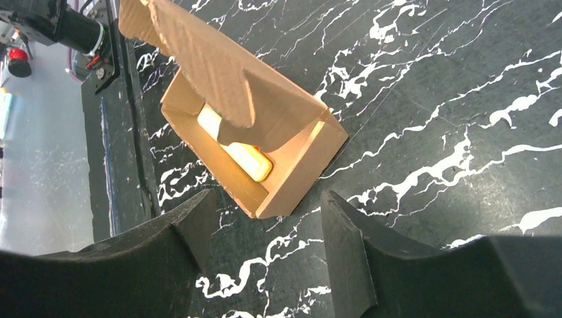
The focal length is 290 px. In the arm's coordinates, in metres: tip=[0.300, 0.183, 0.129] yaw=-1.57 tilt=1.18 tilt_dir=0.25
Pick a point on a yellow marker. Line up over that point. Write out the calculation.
Yellow marker: pixel (250, 159)
Going straight down, the gripper lands at: (338, 209)
Error right in the image ≈ -0.080 m
Error up in the image ≈ 0.051 m
Image right, in the arm's axes = (cos(yaw), sin(yaw)) = (cos(-1.57), sin(-1.57)) = (0.001, -1.000)
Image up, in the arm's axes = (-sin(yaw), cos(yaw)) = (1.000, 0.001)
Move = error right × image right + error up × image up = -0.080 × (0.001, -1.000) + 0.051 × (1.000, 0.001) = (0.051, 0.080) m
New position = tip + move = (0.300, 0.183) + (0.051, 0.080) = (0.351, 0.263) m
Distance to move = √(0.051² + 0.080²) = 0.095 m
Already lined up (within 0.02 m)? 0.095 ≥ 0.02, so no
